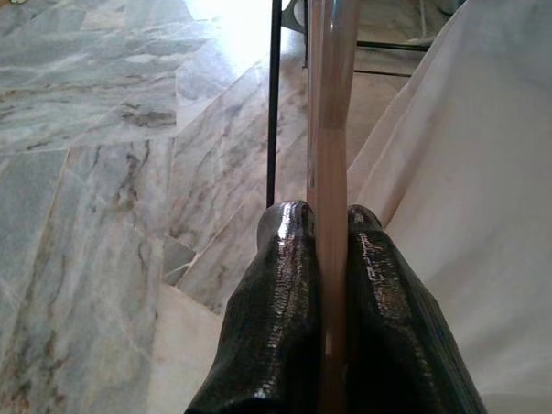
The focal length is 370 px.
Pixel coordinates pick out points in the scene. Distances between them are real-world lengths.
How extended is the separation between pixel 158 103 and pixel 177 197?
372mm

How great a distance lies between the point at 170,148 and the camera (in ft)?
3.49

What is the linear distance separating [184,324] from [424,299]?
0.81m

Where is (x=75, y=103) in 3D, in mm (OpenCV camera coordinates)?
(-634, -328, 1176)

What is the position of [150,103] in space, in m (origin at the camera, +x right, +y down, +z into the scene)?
(-0.394, -0.325, 1.168)

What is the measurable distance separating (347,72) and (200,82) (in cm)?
123.0

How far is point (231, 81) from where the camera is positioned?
1214 millimetres

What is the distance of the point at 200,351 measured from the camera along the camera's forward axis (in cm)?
77.5

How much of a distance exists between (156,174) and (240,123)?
0.29 meters

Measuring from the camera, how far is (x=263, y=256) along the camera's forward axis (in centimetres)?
6.9

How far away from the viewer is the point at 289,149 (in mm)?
1051

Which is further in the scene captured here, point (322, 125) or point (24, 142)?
point (24, 142)

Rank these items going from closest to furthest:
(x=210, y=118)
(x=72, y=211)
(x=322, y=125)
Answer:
(x=322, y=125)
(x=72, y=211)
(x=210, y=118)

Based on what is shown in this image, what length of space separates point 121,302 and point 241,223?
1.070 feet

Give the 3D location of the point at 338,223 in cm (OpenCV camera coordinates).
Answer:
(1.2, 0.3, 7.1)

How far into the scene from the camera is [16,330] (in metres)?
0.80

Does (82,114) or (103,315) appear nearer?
(103,315)

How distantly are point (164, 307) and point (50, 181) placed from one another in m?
0.50

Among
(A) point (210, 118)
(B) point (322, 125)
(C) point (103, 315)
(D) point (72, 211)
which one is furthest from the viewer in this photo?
(A) point (210, 118)

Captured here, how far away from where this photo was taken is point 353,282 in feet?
0.21

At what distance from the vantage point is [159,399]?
0.73 metres

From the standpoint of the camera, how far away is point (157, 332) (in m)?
0.80

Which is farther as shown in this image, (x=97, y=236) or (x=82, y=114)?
(x=82, y=114)
